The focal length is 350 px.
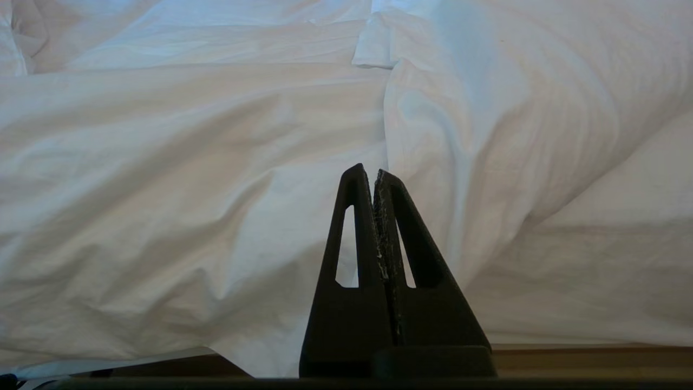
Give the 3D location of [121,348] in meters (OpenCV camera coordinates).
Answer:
(-0.189, 0.126, 0.289)

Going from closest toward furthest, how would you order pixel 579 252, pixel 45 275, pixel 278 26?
pixel 45 275
pixel 579 252
pixel 278 26

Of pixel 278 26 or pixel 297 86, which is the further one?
pixel 278 26

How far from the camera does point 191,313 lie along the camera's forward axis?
0.286 meters

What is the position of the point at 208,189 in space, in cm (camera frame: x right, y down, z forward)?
(-11.4, -0.6, 28.6)

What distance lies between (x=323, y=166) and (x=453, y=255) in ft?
0.409

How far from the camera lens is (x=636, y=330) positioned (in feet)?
1.391

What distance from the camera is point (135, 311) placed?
0.909ft

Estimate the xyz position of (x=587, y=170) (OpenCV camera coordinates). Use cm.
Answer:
(21.1, -2.3, 30.4)

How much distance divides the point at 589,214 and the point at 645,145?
4.29 inches

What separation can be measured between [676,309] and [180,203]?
21.51 inches

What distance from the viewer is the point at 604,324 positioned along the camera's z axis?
0.421 metres

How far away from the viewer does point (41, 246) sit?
0.255m

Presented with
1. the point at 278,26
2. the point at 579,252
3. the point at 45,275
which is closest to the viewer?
the point at 45,275

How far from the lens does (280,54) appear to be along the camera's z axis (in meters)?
0.409

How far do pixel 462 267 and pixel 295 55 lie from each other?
29.9 cm

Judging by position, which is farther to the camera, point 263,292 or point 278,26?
point 278,26

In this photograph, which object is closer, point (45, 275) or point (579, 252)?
point (45, 275)

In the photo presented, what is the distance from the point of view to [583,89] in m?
0.304

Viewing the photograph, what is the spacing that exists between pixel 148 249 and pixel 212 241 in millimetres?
49

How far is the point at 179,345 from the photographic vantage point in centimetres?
29.6

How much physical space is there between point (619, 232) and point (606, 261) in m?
0.037

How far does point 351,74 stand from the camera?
0.368 meters
